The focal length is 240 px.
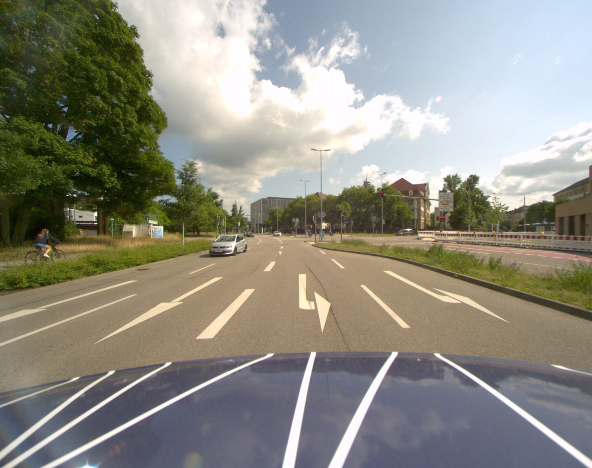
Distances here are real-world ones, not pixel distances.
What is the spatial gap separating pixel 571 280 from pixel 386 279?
178 inches

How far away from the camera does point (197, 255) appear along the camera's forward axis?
1819cm

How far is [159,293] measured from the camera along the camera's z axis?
7.33m

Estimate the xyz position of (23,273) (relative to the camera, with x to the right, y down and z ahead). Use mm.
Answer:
(-8521, 1255, 8320)

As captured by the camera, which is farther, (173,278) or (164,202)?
(164,202)

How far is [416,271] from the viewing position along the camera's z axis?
28.8ft

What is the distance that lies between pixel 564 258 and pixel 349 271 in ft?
40.0

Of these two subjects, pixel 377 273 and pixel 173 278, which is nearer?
pixel 377 273

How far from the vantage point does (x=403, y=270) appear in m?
9.11

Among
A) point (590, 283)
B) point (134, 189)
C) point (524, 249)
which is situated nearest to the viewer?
point (590, 283)

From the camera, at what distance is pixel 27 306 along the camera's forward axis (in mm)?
6579

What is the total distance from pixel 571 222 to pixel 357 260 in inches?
1257

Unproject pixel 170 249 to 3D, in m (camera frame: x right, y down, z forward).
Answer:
(-7.59, 0.96, 15.44)

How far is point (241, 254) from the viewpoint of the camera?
18541 mm

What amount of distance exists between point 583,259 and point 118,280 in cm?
2135

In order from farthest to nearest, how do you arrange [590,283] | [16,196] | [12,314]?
1. [16,196]
2. [12,314]
3. [590,283]

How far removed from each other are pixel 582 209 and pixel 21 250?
1828 inches

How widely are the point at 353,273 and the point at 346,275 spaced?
1.36 feet

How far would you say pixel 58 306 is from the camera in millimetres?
6475

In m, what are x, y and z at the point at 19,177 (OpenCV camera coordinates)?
(-7.36, -1.51, 7.06)

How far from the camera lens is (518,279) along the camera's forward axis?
23.1 ft

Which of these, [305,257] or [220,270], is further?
[305,257]

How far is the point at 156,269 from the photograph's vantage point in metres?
12.1
